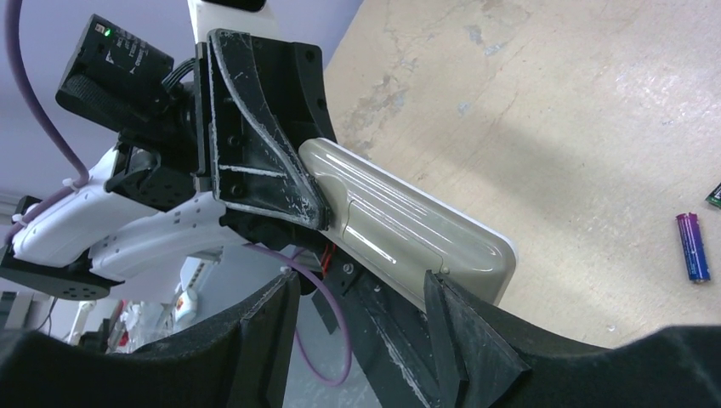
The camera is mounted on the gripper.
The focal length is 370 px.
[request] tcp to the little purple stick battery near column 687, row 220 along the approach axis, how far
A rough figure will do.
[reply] Approx. 7 centimeters
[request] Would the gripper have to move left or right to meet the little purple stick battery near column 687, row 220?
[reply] Right
